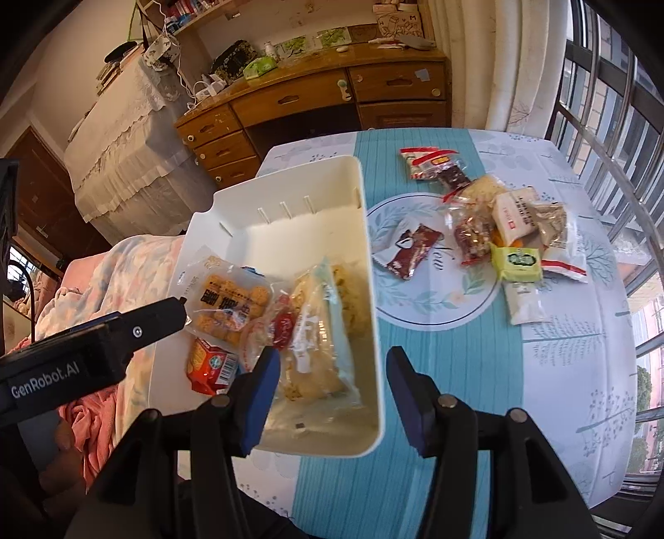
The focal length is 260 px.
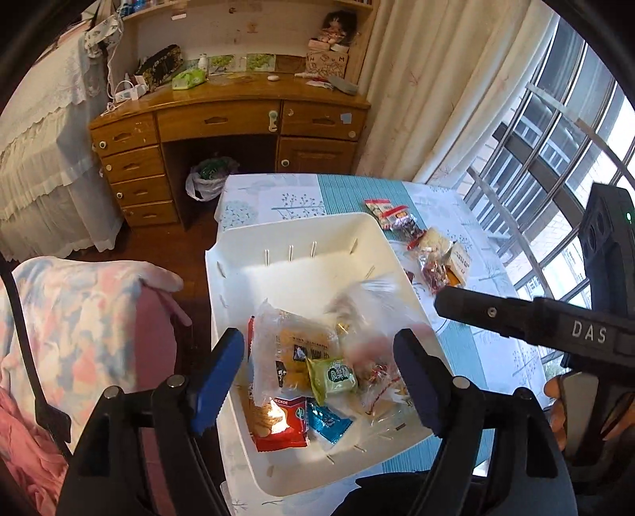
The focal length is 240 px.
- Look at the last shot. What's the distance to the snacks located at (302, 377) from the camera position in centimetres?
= 21.5
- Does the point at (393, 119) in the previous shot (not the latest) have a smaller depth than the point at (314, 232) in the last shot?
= no
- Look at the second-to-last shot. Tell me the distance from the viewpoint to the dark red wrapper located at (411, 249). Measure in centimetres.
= 28.9
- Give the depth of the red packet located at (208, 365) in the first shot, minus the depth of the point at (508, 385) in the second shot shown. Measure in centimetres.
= -7.5
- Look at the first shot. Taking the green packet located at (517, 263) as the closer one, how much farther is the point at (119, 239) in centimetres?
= 134.0
